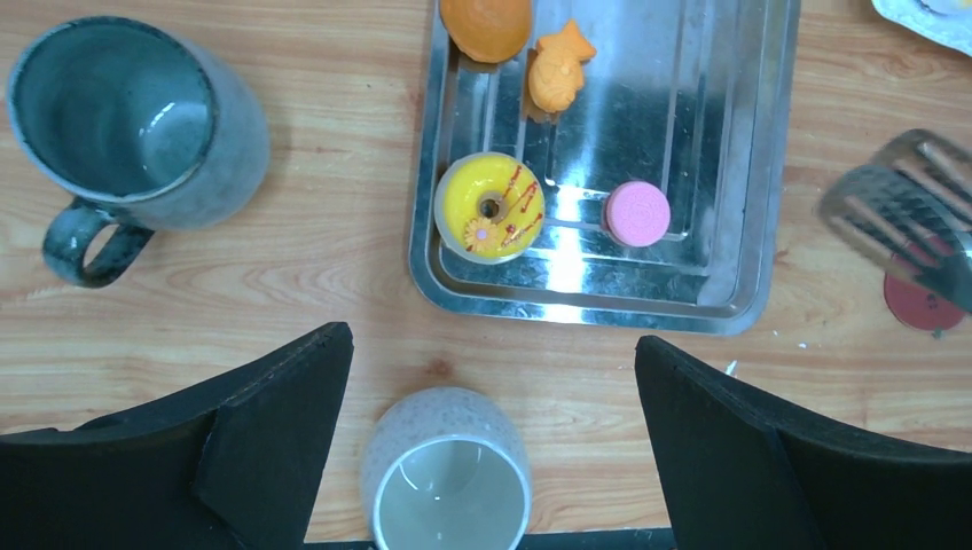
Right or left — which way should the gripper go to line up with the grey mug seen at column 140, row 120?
Left.
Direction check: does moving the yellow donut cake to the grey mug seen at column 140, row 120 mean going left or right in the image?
Left.
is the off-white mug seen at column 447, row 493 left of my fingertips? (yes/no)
Yes.
